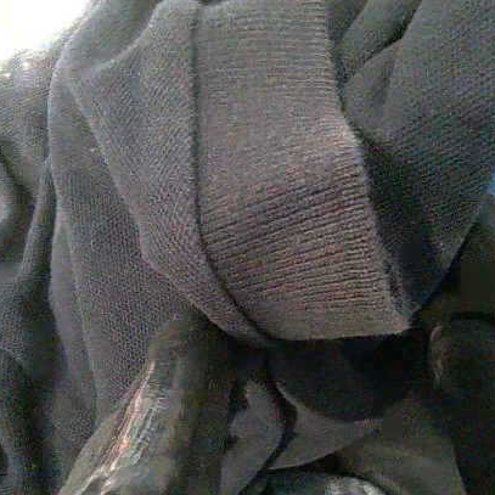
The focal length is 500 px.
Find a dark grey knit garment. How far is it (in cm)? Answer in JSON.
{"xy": [270, 159], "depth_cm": 6.8}
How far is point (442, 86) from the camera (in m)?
0.07
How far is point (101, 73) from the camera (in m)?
0.08
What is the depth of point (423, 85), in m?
0.07
